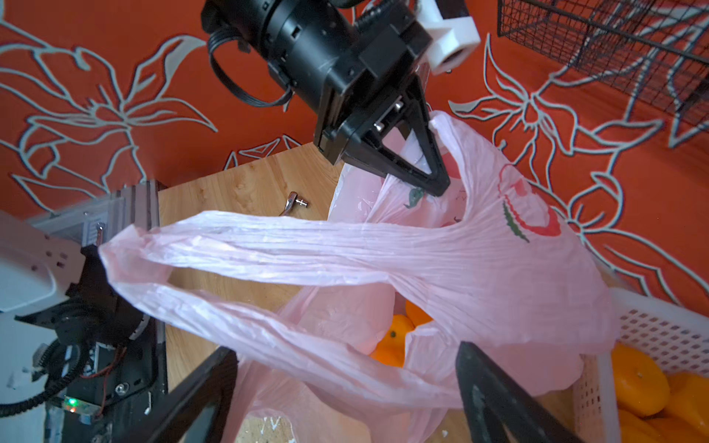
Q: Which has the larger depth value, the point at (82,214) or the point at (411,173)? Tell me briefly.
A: That's the point at (82,214).
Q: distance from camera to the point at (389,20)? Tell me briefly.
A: Somewhere near 14.1 cm.
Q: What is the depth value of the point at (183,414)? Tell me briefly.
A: Close to 6.7 cm.
